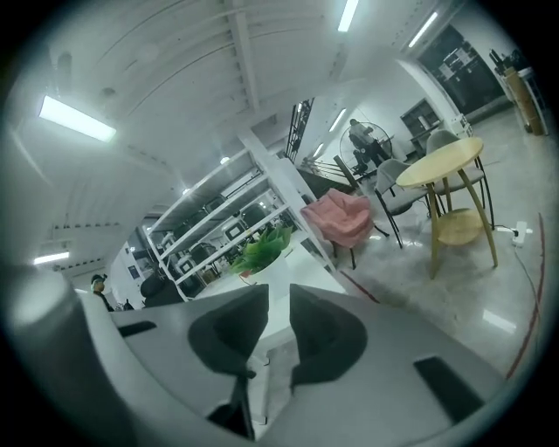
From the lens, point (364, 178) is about 400.3 centimeters away.
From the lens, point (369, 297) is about 84.9 centimeters away.
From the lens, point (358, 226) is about 126.5 centimeters away.
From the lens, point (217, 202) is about 157.4 centimeters away.
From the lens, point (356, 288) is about 102.6 centimeters away.
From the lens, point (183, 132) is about 155.3 centimeters away.
